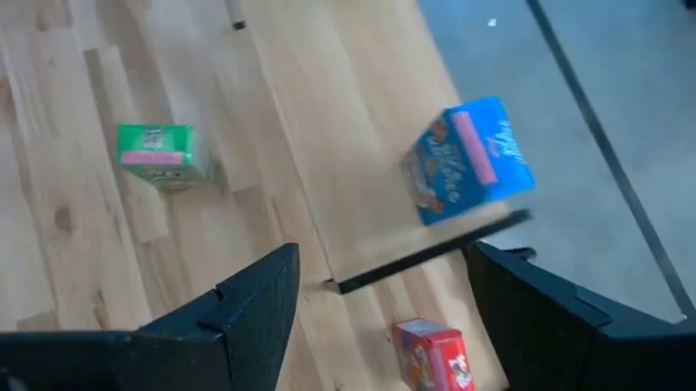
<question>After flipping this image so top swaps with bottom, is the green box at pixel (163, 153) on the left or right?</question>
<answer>left</answer>
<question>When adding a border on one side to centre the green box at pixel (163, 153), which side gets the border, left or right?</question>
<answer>left</answer>
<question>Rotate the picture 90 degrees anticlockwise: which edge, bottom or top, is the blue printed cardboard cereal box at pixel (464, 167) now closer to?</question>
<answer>top</answer>
